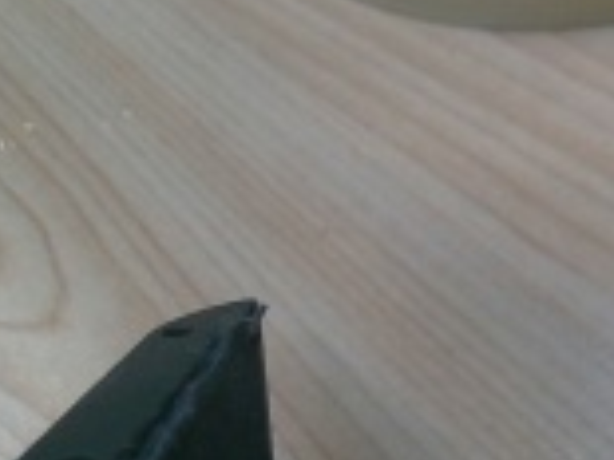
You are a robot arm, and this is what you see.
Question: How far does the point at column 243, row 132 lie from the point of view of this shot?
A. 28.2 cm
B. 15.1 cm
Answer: B

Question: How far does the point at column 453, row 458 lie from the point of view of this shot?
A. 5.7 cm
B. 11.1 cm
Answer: B

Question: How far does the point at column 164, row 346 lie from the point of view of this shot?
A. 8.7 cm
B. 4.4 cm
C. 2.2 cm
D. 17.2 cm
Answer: A

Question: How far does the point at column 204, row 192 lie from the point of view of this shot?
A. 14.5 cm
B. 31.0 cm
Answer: A

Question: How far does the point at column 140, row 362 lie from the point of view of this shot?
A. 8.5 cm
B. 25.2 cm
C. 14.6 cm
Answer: A

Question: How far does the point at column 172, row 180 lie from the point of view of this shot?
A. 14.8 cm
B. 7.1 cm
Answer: A

